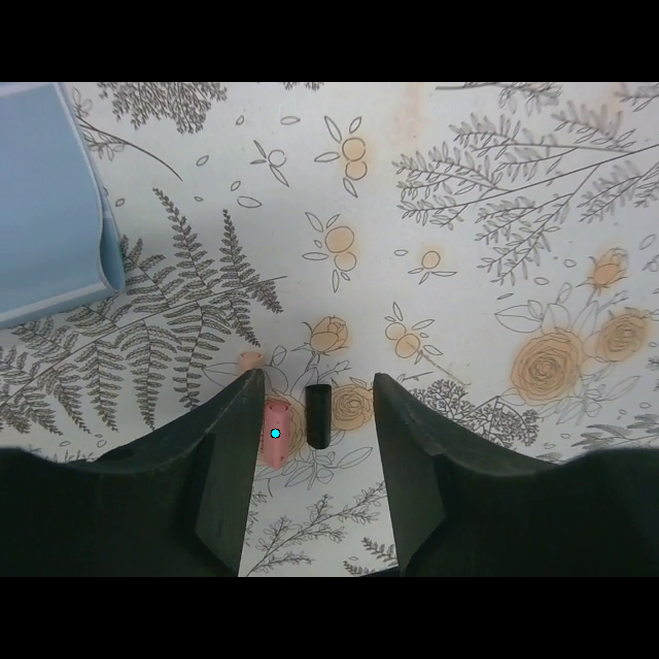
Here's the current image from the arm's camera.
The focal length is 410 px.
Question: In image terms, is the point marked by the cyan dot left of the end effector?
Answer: Yes.

